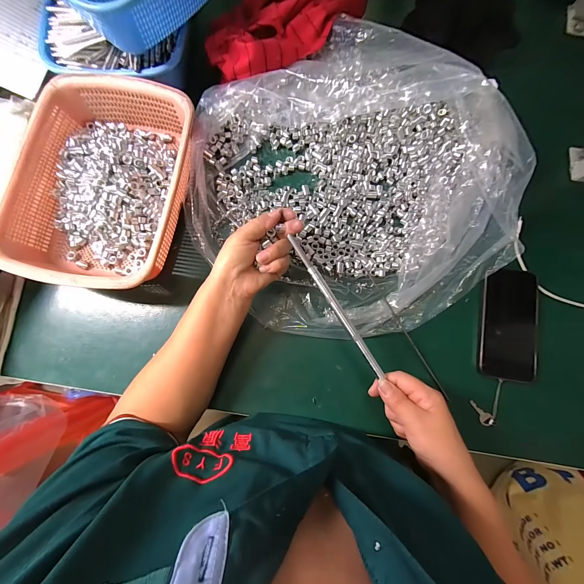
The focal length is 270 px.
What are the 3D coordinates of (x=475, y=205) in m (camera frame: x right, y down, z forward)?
(0.264, -0.124, 0.389)

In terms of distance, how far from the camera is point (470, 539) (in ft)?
0.71

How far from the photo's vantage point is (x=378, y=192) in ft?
1.39

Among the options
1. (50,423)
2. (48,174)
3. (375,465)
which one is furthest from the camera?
(50,423)

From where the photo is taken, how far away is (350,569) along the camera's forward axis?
6.51 inches

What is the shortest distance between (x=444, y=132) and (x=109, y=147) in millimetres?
497

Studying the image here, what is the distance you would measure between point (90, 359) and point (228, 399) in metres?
0.20

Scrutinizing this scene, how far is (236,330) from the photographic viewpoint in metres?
0.35

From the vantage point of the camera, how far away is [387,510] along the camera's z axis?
20.8 centimetres

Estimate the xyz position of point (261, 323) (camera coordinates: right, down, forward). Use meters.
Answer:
(-0.045, 0.045, 0.393)

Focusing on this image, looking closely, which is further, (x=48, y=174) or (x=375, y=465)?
(x=48, y=174)

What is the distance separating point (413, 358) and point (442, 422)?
108 mm

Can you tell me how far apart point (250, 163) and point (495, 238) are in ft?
1.25

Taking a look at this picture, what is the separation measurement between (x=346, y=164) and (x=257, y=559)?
0.46 m

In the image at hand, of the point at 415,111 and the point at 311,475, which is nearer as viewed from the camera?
the point at 311,475

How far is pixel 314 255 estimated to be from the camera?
0.41 metres

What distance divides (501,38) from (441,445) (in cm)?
60.6

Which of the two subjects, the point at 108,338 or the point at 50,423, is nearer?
the point at 108,338

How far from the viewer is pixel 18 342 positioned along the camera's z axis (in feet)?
1.29

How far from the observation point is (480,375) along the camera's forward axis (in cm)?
38.6

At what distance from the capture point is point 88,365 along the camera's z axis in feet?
1.26

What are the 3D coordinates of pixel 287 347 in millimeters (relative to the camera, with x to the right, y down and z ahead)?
(-6, 81, 394)

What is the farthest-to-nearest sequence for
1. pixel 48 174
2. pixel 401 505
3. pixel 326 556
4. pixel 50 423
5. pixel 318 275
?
pixel 50 423 > pixel 48 174 > pixel 318 275 > pixel 401 505 > pixel 326 556
